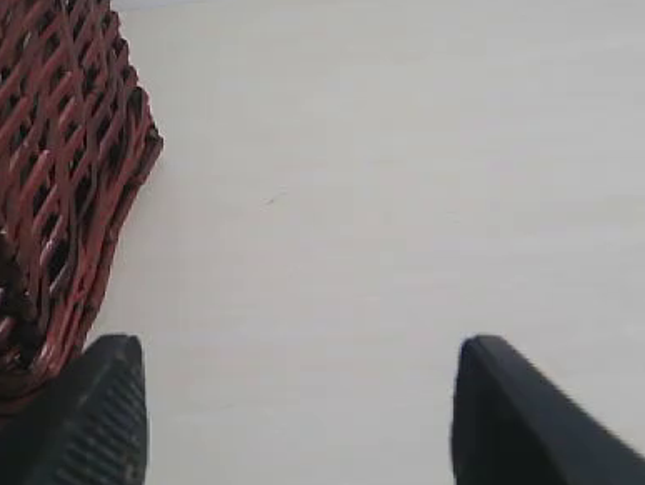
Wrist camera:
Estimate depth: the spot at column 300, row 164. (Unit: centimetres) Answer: 48.0
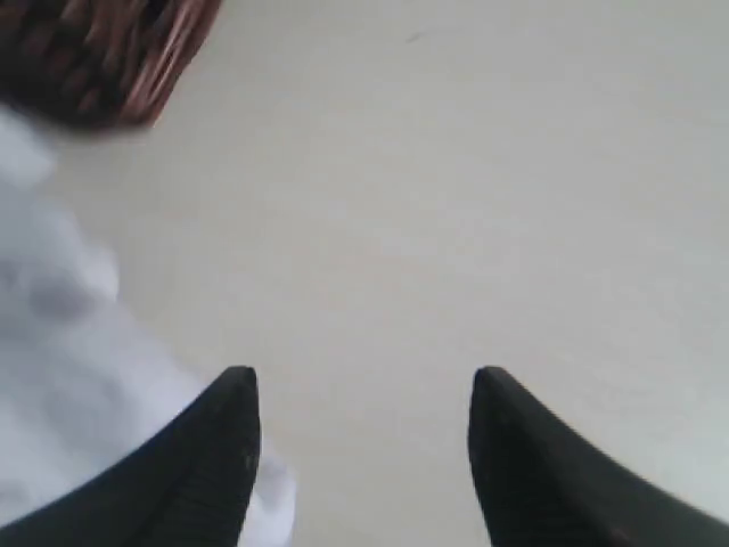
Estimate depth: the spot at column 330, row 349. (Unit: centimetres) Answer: 24.0
